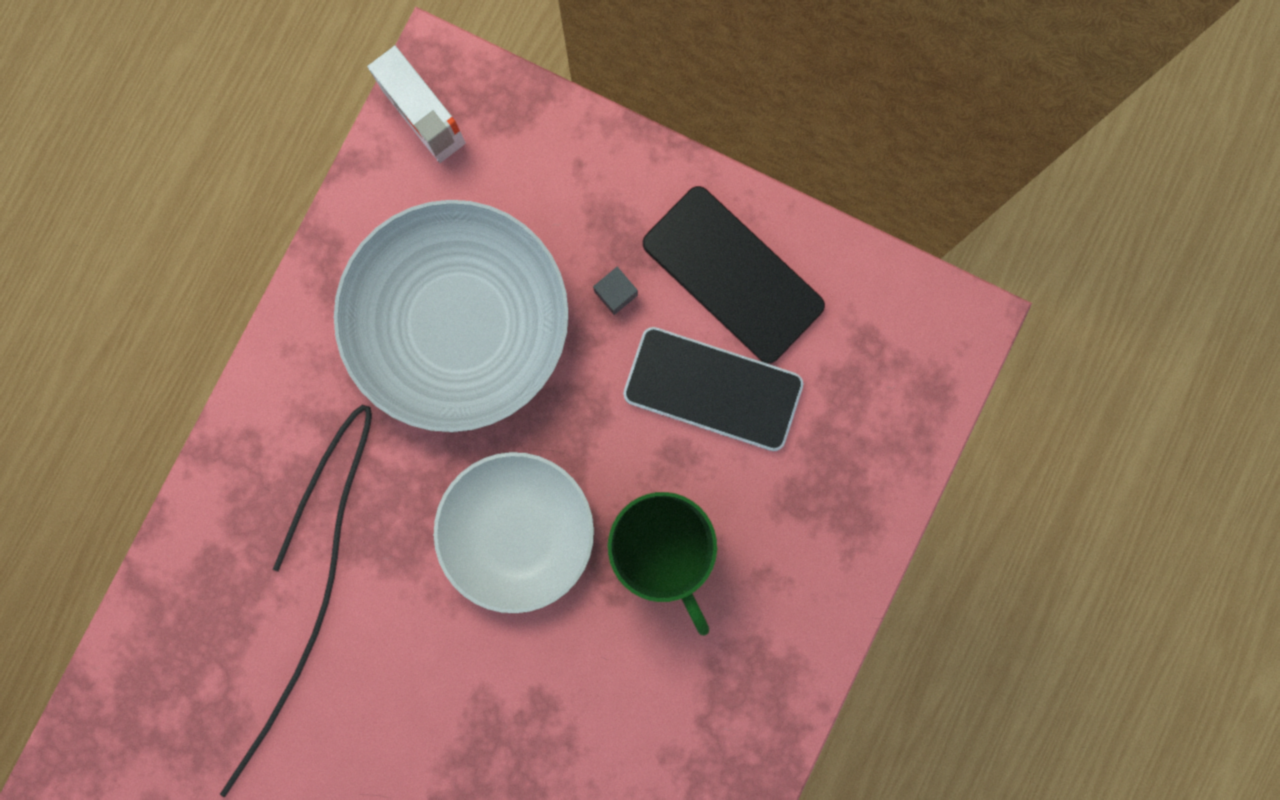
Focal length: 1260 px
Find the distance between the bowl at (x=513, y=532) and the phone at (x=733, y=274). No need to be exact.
~29 cm
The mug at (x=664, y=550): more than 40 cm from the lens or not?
yes
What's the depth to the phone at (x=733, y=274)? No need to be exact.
~107 cm
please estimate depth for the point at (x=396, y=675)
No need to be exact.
~105 cm
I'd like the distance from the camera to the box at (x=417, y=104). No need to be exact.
~103 cm
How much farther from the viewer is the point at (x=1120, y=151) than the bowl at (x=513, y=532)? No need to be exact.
~91 cm
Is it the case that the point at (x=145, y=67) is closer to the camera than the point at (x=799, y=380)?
no
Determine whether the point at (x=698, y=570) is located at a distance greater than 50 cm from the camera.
yes
